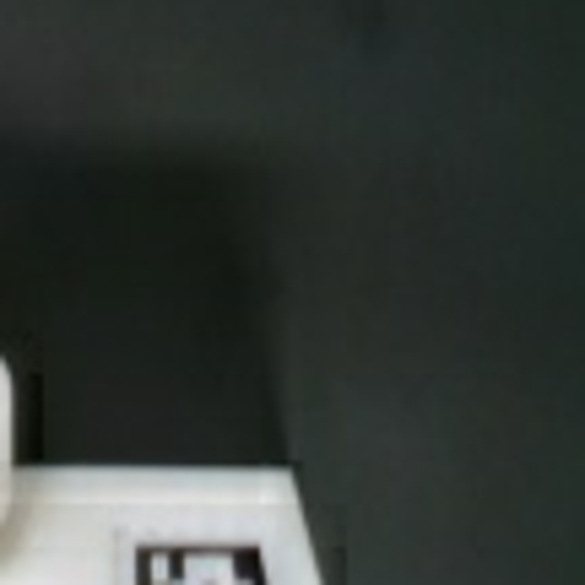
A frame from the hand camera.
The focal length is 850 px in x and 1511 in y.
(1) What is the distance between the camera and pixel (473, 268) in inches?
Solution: 6.1 inches
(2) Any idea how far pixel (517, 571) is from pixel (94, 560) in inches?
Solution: 3.2 inches
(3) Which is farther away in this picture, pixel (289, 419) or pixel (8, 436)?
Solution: pixel (289, 419)
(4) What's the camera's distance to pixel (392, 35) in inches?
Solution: 5.7 inches
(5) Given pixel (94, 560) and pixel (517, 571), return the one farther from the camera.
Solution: pixel (517, 571)
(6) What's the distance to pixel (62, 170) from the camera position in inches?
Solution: 5.5 inches
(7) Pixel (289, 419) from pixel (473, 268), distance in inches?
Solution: 1.4 inches
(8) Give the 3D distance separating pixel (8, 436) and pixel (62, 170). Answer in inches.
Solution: 1.2 inches
